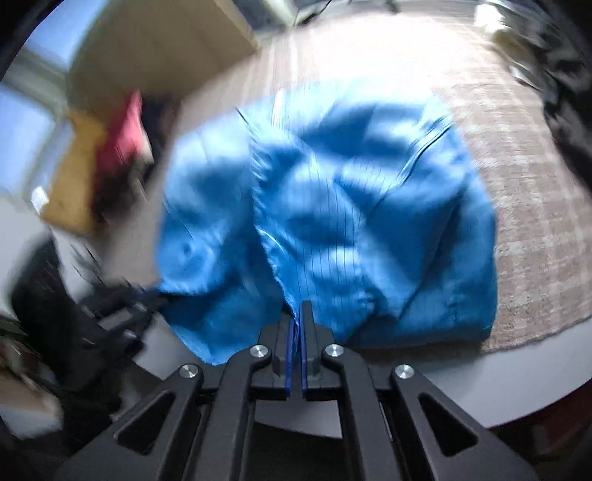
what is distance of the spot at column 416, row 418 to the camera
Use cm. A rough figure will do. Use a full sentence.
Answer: Judging by eye, the spot at column 416, row 418 is 4cm from the camera.
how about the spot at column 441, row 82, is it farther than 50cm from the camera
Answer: no
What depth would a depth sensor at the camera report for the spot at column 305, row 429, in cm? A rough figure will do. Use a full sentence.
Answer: The estimated depth of the spot at column 305, row 429 from the camera is 18cm.
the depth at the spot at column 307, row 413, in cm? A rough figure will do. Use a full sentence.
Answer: Seen from the camera, the spot at column 307, row 413 lies at a depth of 18cm.
